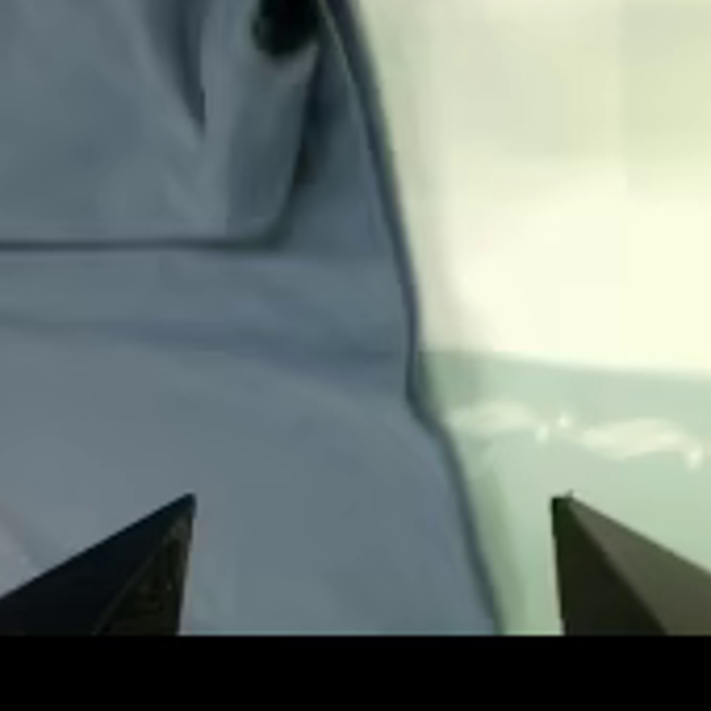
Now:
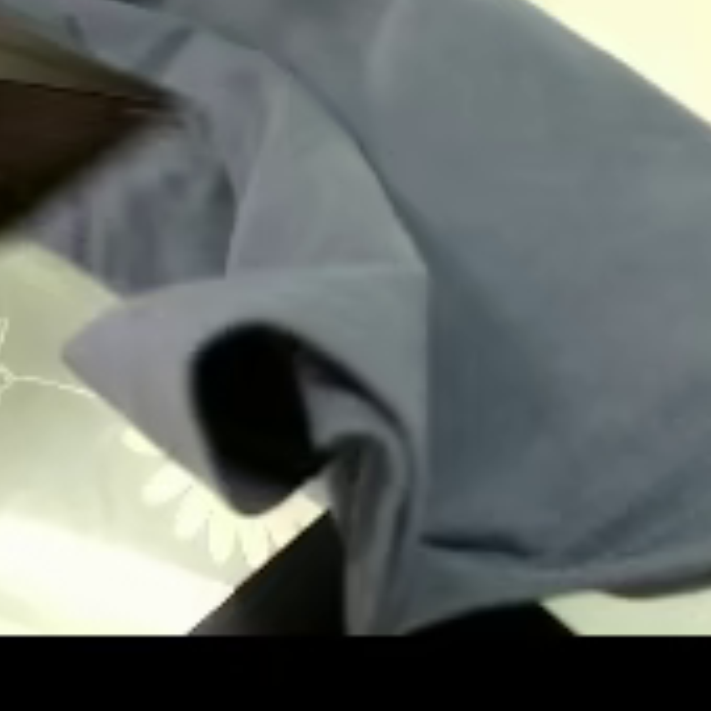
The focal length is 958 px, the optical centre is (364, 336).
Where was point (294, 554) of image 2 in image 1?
on the gripper
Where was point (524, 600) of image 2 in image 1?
on the gripper
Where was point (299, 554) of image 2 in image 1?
on the gripper
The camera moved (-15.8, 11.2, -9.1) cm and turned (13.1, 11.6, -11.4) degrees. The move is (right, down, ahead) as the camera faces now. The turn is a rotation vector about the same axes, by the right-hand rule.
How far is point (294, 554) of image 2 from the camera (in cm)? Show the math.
In image 1: it moves with the camera, so can't triangulate
Depth ≈ 16.0 cm
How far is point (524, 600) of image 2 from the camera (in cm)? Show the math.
In image 1: it moves with the camera, so can't triangulate
Depth ≈ 14.3 cm
